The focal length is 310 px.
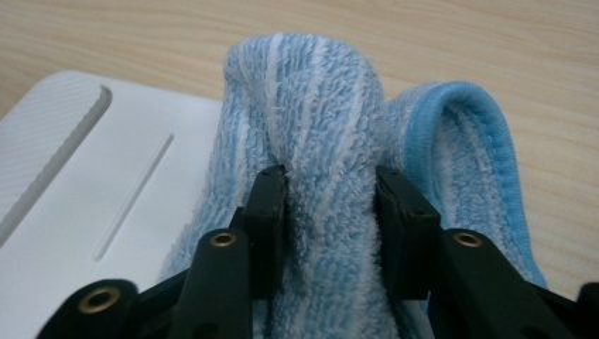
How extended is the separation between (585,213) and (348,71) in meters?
0.11

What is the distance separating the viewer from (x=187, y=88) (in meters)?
0.17

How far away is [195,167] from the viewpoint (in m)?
0.14

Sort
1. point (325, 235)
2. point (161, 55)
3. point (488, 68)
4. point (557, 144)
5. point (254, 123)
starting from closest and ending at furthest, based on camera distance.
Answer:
1. point (325, 235)
2. point (254, 123)
3. point (557, 144)
4. point (488, 68)
5. point (161, 55)

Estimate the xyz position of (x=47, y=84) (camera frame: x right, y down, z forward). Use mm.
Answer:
(-147, -50, 178)

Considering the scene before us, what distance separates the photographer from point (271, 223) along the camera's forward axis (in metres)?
0.07

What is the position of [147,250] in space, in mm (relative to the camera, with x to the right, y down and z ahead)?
(-60, 33, 122)

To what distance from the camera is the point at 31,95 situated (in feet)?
0.57

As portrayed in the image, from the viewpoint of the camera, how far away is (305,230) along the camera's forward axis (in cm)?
8.2

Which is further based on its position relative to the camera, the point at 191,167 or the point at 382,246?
the point at 191,167

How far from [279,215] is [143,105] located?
0.13 meters

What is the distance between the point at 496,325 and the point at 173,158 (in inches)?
5.40

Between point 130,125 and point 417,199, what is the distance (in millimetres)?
147

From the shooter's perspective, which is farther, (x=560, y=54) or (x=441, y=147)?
(x=560, y=54)

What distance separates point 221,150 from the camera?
0.361ft

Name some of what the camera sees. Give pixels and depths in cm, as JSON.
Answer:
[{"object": "blue cloth", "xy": [318, 141], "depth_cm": 8.6}]

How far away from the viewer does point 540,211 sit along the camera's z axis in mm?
119

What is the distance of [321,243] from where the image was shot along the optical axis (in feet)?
0.26
